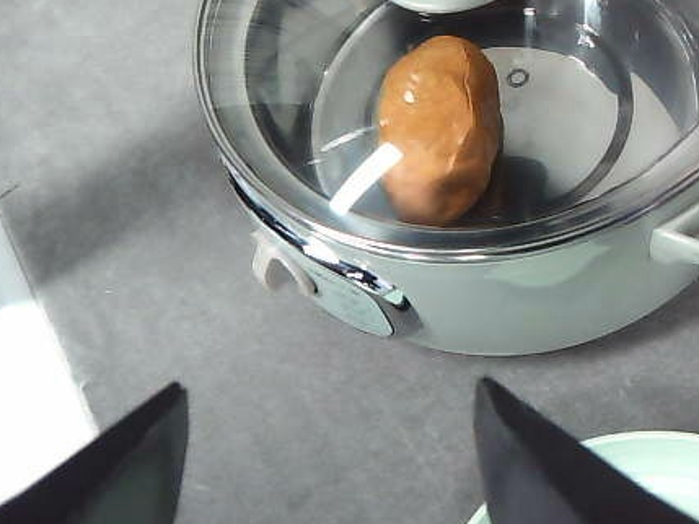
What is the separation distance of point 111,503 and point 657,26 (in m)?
0.346

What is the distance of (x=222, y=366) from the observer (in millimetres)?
416

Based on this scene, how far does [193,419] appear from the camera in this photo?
410 millimetres

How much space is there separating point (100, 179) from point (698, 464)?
1.263 ft

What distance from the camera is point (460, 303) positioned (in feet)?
0.953

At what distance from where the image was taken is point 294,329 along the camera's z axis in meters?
0.413

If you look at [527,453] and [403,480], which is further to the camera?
[403,480]

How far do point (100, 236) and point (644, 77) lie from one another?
1.095 feet

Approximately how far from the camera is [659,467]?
32.6cm

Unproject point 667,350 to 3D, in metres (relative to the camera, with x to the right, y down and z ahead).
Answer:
(0.151, 0.042, 0.359)

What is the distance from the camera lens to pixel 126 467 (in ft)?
0.310

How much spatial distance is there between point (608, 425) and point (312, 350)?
0.153 m

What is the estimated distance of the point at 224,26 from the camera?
0.338 metres

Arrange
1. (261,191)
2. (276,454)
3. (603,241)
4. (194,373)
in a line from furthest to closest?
(194,373), (276,454), (261,191), (603,241)

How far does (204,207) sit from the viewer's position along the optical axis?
1.512 feet

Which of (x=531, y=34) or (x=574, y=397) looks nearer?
(x=574, y=397)

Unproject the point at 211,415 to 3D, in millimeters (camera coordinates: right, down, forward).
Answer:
(-76, 84, 407)

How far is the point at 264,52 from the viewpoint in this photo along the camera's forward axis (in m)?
0.357

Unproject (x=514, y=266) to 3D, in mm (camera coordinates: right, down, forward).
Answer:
(58, 1, 261)

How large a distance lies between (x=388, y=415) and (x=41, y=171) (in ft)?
0.992

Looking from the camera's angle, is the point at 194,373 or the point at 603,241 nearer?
the point at 603,241

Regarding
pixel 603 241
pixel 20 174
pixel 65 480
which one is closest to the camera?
pixel 65 480

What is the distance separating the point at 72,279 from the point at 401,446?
23.7 cm
